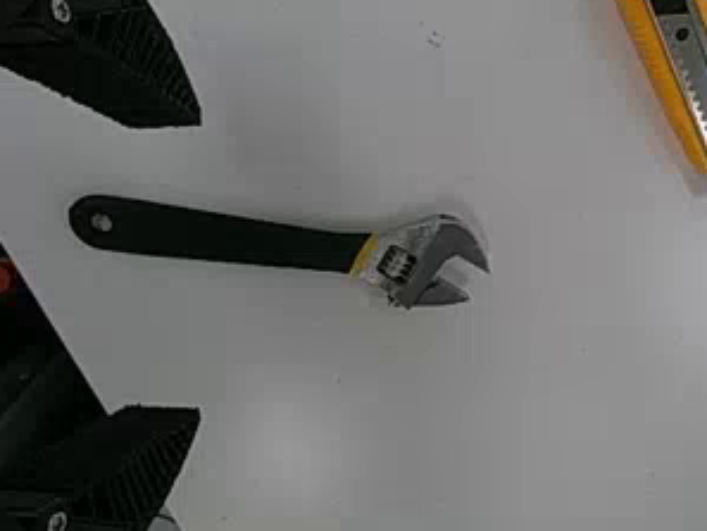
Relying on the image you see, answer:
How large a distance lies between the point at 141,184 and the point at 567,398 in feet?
0.846

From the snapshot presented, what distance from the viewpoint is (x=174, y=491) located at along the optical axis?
0.299 meters

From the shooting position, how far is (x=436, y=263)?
0.247 metres

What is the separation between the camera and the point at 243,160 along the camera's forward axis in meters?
0.236

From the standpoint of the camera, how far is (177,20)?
21.4 cm

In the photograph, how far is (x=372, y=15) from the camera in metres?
0.218

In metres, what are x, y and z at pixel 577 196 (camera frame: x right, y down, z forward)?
(0.113, -0.035, 0.254)

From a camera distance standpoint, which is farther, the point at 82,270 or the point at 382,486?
the point at 382,486

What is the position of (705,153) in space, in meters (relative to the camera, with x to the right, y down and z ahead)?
(0.167, -0.053, 0.233)

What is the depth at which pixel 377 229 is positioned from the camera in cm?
25.3

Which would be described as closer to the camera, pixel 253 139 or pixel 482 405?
pixel 253 139

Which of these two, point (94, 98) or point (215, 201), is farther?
point (215, 201)

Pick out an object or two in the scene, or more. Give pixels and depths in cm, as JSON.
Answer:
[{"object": "black-handled wrench", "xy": [229, 236], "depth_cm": 24.0}, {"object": "knife", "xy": [698, 96], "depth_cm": 22.3}]

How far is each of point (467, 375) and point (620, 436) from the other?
0.116 m

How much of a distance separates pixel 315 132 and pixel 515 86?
94mm

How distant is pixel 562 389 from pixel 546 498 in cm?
8.4

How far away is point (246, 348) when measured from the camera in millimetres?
270

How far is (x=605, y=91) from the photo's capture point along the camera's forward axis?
0.775 ft
